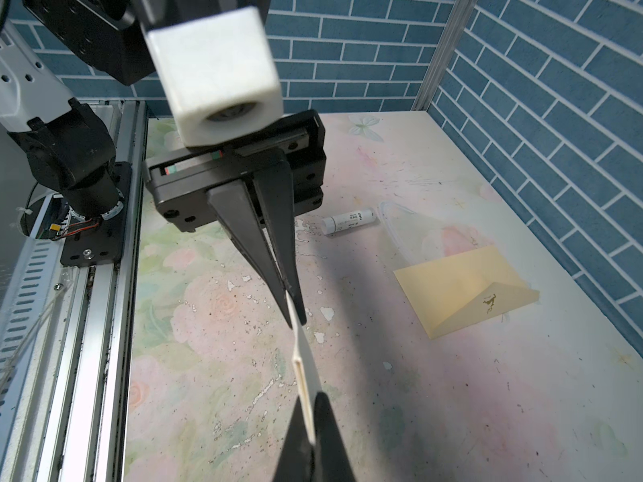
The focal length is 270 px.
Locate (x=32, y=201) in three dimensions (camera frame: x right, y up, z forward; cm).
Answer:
(-45.4, 5.9, 40.7)

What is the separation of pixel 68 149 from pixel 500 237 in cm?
68.4

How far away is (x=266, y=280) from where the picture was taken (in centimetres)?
14.1

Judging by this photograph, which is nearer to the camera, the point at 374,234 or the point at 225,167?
the point at 225,167

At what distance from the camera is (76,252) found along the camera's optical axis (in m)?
0.361

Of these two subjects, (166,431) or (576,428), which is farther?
(576,428)

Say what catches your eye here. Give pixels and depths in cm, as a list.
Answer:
- plain pale-yellow paper envelope (459,292): 44.8 cm

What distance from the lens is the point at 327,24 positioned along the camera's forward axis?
0.612m

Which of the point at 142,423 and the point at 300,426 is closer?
the point at 300,426

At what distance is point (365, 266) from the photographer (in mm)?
444

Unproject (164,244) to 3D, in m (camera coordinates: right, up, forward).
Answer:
(-0.241, -0.006, 0.404)

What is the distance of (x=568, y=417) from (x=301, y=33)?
0.775m

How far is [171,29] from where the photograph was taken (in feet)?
0.233

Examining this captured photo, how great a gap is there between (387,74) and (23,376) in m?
0.876

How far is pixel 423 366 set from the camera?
0.365 metres

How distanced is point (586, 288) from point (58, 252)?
86.8 cm

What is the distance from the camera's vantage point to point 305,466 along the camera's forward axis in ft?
0.205

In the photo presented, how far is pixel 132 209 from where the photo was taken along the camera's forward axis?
42.8 centimetres
